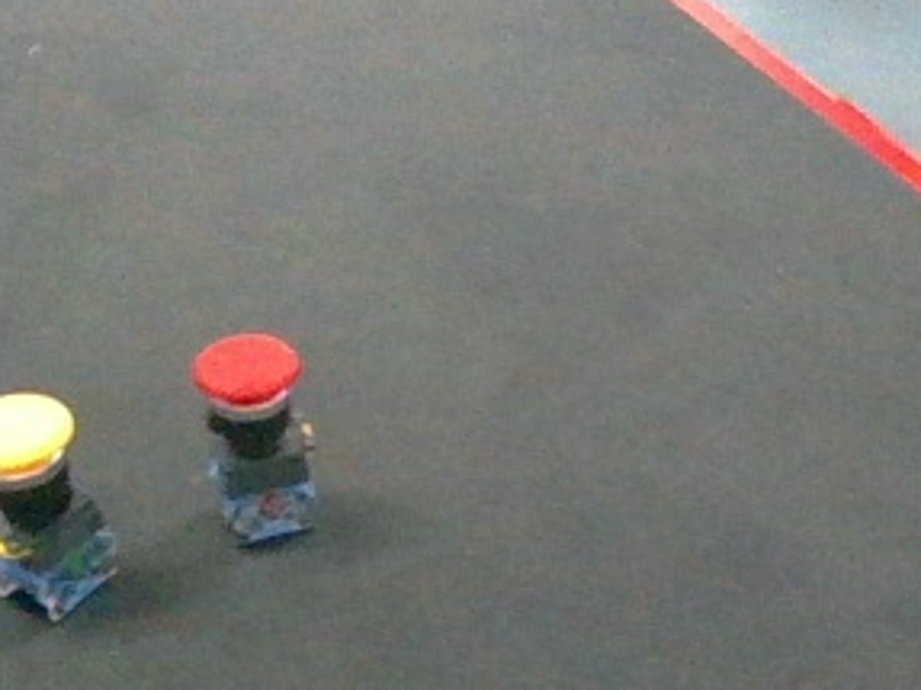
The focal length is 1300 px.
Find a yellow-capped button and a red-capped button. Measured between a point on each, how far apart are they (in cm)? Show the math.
Yellow-capped button: pixel (14, 434), depth ≈ 44.2 cm
Red-capped button: pixel (245, 370), depth ≈ 47.8 cm
Gap across the image ≈ 7.3 cm
Depth gap = 47.8 − 44.2 = 3.6 cm
Straight-line distance = √(gap across the image² + depth gap²) = √(7.3² + 3.6²) = 8.1 cm
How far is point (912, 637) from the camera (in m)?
0.504
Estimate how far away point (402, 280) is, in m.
0.697
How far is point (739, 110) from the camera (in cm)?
90.8
